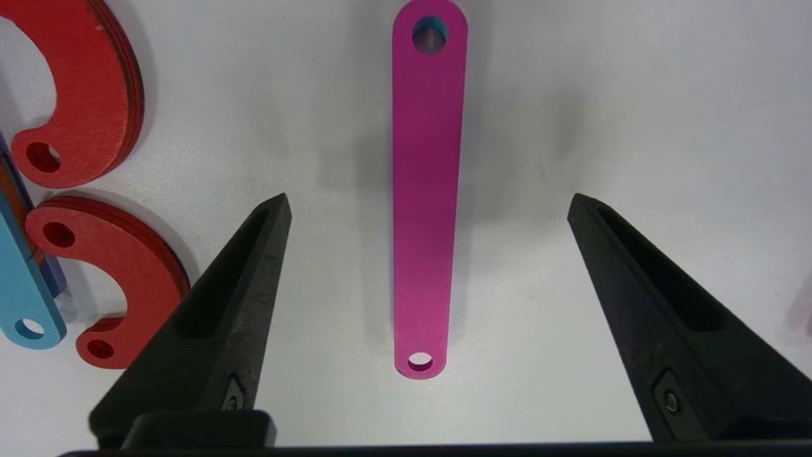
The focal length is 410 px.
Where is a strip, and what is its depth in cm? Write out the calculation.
Location: (425, 158)
Edges: (393, 188), (457, 190)
Apparent span = √((457 - 393)² + (190 - 188)²) = 64 px
True span ≈ 2.0 cm
Distance from the camera = focal length · true span / apparent span = 410 · 2.0 / 64 = 12.8 cm
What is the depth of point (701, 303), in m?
0.08
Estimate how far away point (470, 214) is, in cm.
14.3
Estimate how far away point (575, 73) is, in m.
0.12
